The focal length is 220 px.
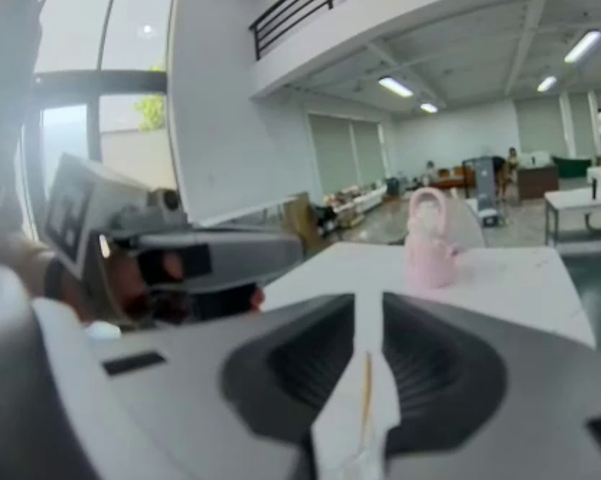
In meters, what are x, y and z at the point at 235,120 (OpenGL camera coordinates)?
(-1.062, 1.727, -3.012)

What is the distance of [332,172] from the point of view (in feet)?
15.204

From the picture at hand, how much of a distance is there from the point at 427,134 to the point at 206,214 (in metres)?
5.806

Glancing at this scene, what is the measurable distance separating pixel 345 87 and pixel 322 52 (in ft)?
6.645

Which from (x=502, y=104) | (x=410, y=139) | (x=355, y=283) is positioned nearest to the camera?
(x=355, y=283)

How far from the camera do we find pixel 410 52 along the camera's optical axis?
6.932ft

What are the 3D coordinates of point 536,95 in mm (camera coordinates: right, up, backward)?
(5715, 3371, -2471)

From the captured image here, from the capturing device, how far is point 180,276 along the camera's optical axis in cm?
13.7

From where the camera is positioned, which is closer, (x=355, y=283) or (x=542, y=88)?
(x=355, y=283)

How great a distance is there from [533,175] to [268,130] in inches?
189.86

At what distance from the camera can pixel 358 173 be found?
5.245 metres

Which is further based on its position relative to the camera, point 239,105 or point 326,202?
point 326,202

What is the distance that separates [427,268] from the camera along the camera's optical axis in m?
0.389

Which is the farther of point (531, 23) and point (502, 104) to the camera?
point (502, 104)

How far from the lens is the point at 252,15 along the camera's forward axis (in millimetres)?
2671

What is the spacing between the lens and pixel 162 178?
2.805m

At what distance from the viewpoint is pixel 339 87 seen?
3.560 metres

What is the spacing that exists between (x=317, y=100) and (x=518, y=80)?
4.793 metres

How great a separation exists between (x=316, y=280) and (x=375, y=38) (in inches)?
109.16

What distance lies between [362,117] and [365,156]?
1087mm

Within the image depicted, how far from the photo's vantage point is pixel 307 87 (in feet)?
11.567

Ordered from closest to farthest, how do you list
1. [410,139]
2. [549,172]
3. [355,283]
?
[355,283] → [549,172] → [410,139]

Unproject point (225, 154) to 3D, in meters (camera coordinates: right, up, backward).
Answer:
(-1.129, 1.170, -3.031)
